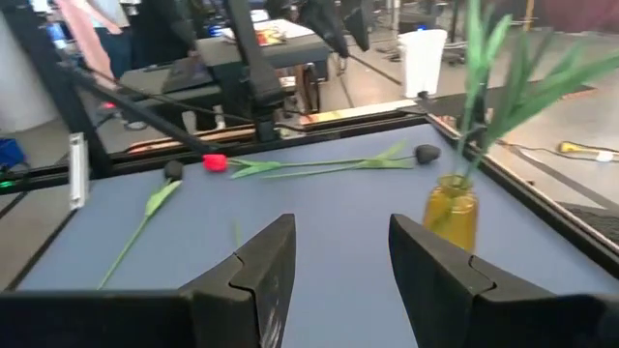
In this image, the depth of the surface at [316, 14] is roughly 38.5 cm.
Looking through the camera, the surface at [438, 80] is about 371.6 cm away.
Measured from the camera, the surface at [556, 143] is 234.0 cm away.
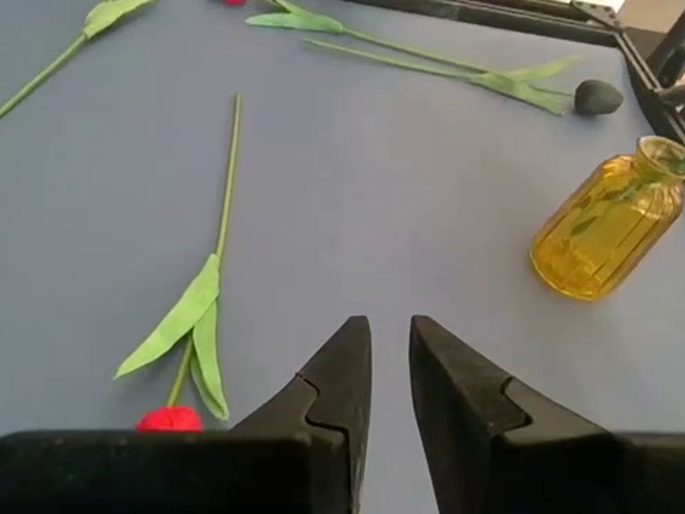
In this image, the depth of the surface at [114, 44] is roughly 44.1 cm.
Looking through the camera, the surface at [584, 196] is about 29.8 cm away.
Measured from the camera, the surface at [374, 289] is 31.4 cm away.
